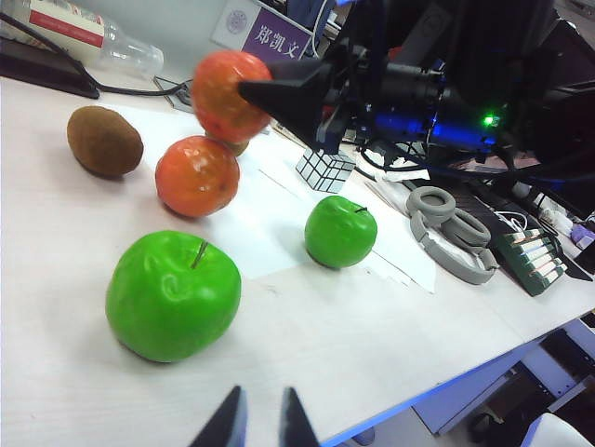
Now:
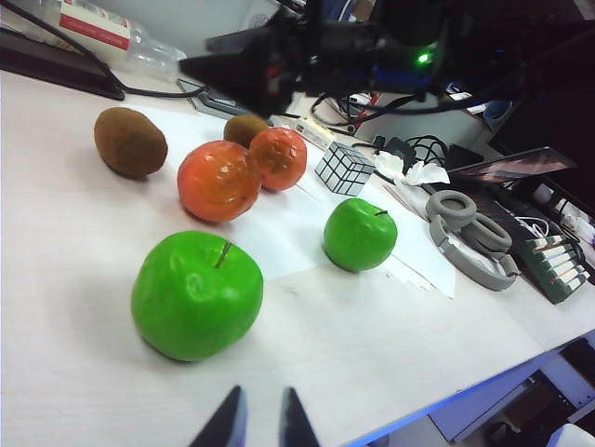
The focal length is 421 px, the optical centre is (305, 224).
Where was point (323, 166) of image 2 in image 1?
[304, 163]
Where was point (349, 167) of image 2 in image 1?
[329, 164]
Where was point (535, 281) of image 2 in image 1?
[514, 274]
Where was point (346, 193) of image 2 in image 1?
[327, 190]
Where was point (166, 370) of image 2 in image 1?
[144, 372]
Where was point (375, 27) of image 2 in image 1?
moved
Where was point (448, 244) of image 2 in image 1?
[428, 239]
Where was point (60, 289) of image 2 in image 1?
[32, 292]
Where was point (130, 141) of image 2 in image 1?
[104, 140]
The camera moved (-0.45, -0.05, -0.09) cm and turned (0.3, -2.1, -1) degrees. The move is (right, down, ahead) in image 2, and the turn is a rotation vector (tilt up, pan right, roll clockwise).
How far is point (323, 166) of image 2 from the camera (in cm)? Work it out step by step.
In image 1: (304, 163)
Lens distortion: small
With the camera's turn undone = (304, 163) rotated by (-0.3, 2.1, 1) degrees = (320, 165)
Disparity in x = 320 − 323 = -3 px, too small to triangulate
Estimated depth ≈ 66.2 cm
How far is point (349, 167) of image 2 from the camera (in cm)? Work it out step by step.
In image 1: (329, 164)
Lens distortion: small
With the camera's turn undone = (329, 164) rotated by (-0.3, 2.1, 1) degrees = (346, 167)
Disparity in x = 346 − 349 = -3 px, too small to triangulate
Estimated depth ≈ 62.7 cm
